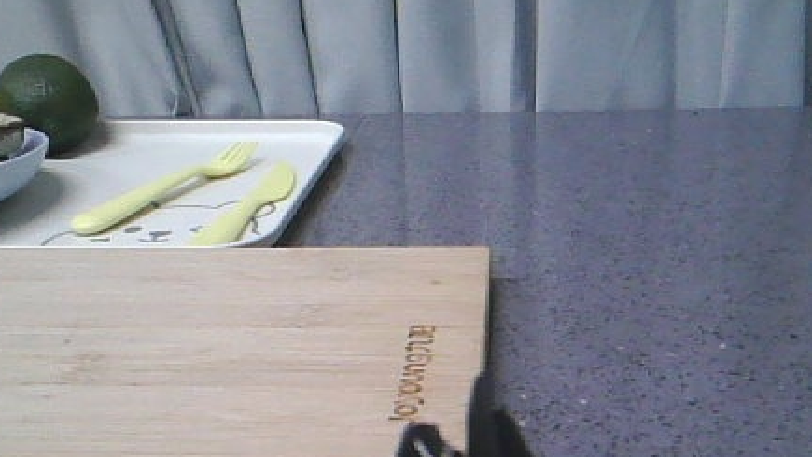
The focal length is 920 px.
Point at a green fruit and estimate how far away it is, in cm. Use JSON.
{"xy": [49, 97], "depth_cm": 63.9}
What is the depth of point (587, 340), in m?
0.38
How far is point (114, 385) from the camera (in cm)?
31.8
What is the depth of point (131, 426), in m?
0.29
